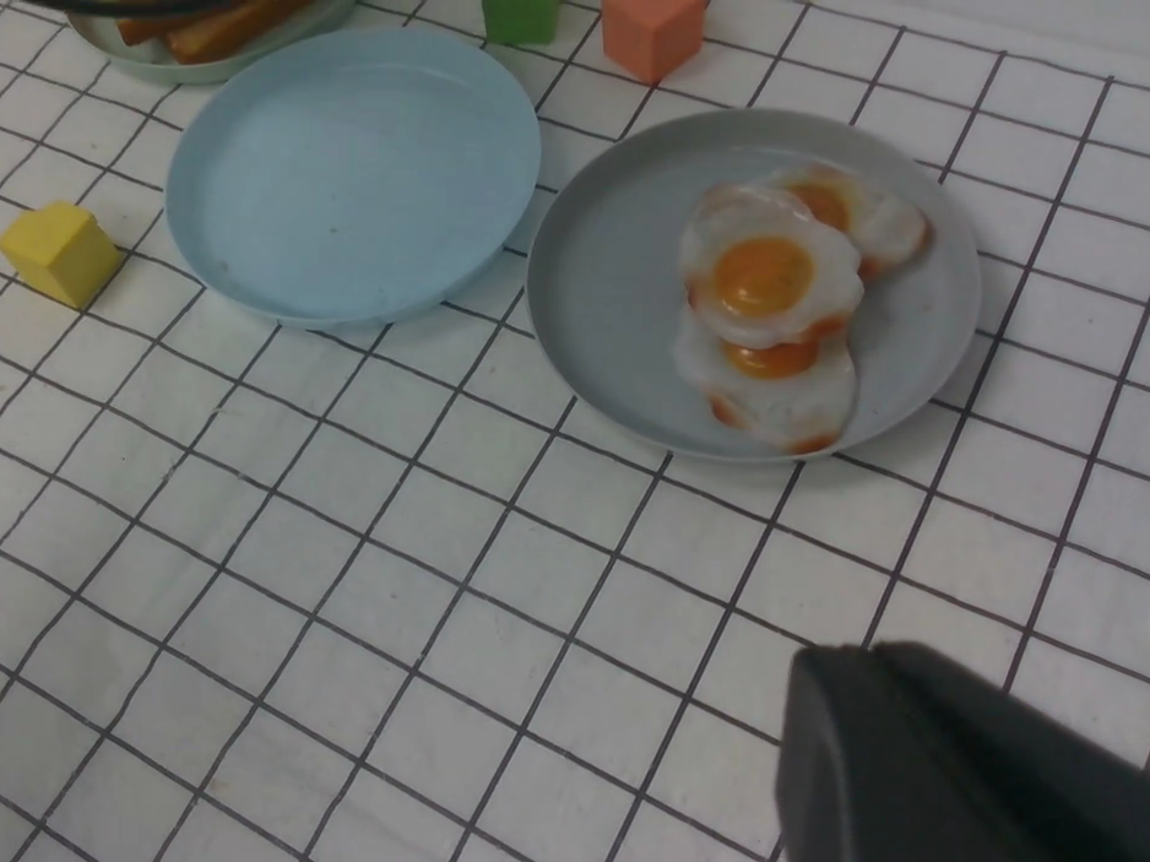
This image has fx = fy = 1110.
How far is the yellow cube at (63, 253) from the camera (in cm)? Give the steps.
True size: about 4.9 cm
Edge pixels: (24, 214), (98, 288)
Apparent size = sqrt((98 - 24)^2 + (288 - 214)^2) = 105 px
Depth = focal length * true size / apparent size = 1110 * 4.9 / 105 = 51.8 cm
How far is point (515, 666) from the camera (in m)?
0.433
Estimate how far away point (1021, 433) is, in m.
0.446
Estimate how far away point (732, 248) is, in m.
0.486
